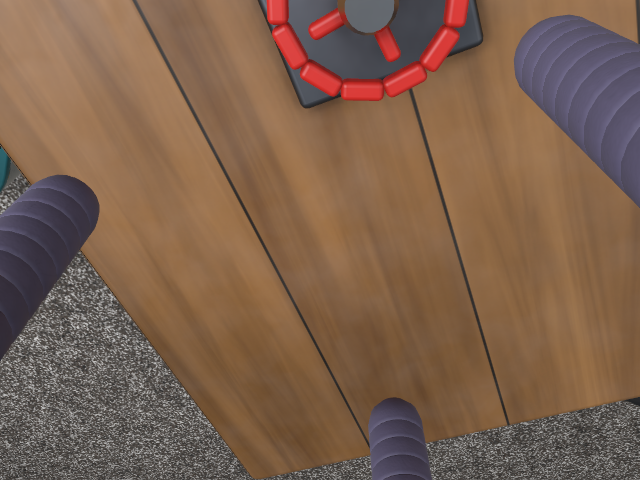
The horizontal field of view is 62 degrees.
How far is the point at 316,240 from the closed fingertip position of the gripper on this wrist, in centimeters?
27.0

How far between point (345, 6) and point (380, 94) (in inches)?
1.90

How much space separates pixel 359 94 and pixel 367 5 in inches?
1.76

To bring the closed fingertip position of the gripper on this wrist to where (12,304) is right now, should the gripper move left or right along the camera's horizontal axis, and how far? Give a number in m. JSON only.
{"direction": "left", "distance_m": 0.058}

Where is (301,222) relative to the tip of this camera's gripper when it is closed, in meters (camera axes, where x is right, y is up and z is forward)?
(-0.017, 0.014, 0.261)

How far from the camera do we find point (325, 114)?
1.168 feet

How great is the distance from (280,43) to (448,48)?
0.081 m

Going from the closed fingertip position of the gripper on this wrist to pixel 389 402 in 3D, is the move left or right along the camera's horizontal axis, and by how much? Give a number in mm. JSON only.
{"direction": "right", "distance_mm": 18}

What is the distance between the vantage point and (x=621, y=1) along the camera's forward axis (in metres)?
0.315

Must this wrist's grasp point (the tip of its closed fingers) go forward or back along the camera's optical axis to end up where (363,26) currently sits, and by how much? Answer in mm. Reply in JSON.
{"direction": "forward", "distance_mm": 99}

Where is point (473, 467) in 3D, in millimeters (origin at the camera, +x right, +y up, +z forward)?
(534, -791, 1848)

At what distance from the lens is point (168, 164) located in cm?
37.8

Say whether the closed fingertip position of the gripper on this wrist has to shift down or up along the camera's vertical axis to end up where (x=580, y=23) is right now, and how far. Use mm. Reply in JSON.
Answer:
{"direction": "up", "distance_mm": 39}

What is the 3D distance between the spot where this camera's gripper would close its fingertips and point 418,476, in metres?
0.068

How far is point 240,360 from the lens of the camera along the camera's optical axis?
484mm

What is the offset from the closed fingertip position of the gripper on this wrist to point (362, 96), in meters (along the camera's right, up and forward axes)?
(0.018, 0.073, 0.128)

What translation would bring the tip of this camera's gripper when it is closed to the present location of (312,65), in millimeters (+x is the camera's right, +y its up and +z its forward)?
(-7, 86, 121)

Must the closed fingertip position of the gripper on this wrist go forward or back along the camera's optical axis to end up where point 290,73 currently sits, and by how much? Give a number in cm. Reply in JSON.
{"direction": "forward", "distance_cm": 19.1}

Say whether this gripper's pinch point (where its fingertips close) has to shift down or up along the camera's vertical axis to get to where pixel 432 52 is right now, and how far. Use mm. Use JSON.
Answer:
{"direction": "up", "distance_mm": 91}

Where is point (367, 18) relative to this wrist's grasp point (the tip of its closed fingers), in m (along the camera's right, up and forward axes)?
(0.018, 0.100, 0.097)
